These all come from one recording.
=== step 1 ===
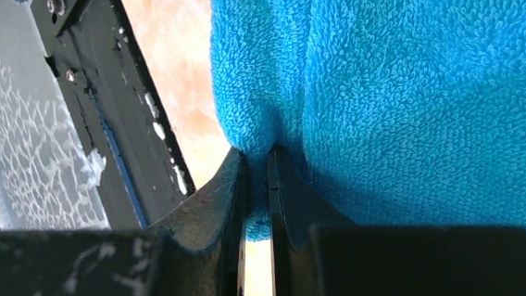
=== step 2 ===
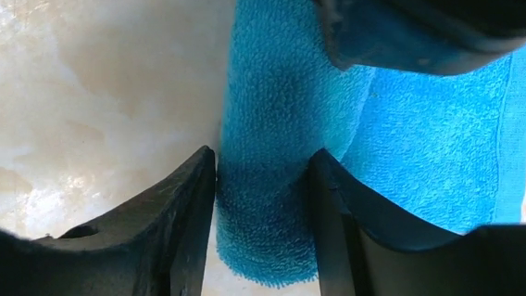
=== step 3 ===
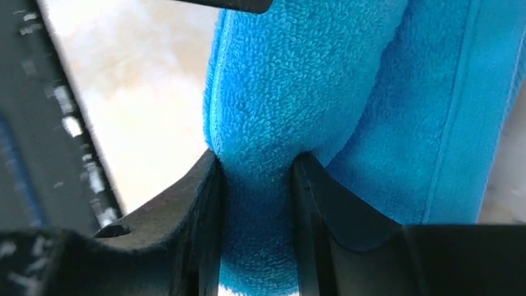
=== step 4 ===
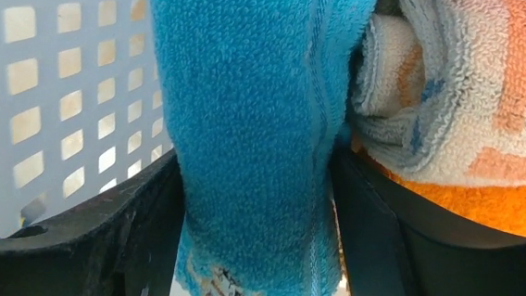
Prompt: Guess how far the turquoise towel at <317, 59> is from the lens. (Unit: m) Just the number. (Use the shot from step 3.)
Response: 0.107

